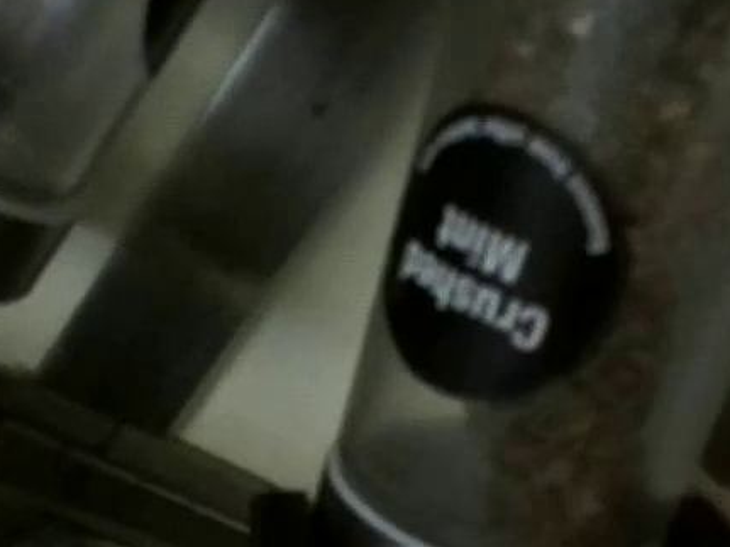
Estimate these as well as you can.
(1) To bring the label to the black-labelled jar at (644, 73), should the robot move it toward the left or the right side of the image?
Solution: right
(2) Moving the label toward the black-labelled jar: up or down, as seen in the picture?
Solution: up
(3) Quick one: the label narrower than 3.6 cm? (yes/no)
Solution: yes
